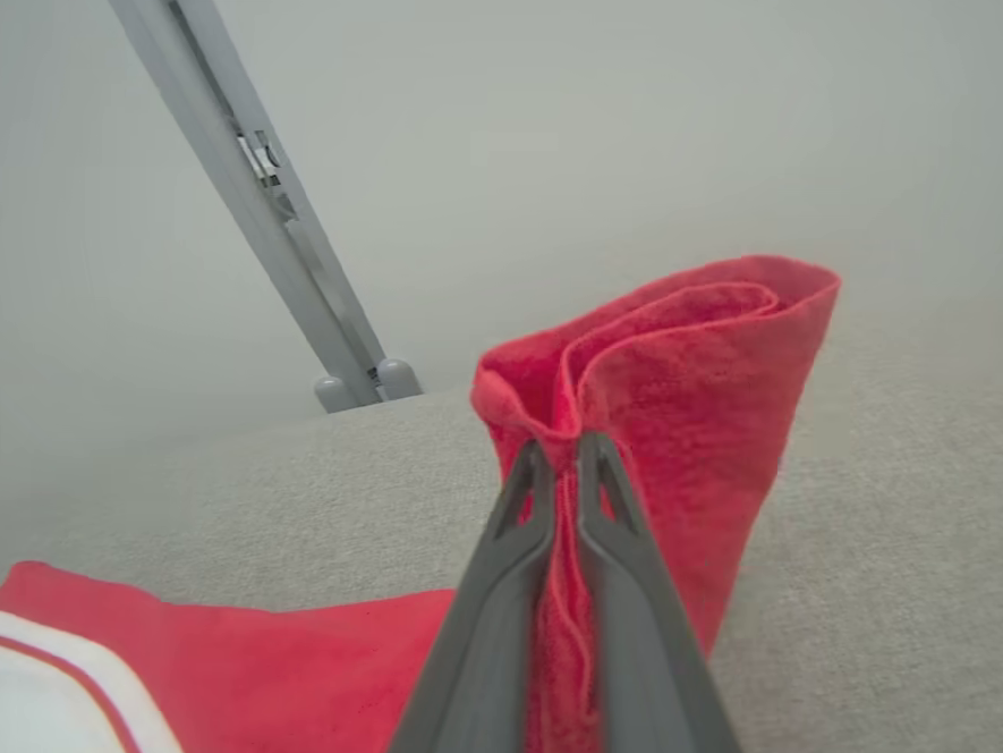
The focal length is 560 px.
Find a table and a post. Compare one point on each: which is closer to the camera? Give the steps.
Table: pixel (968, 516), depth ~ 21.0 cm
Post: pixel (231, 154), depth ~ 50.5 cm
Depths: 21.0 < 50.5
Answer: table
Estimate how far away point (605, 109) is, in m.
0.489
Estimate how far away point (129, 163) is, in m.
0.501
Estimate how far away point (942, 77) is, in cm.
47.1
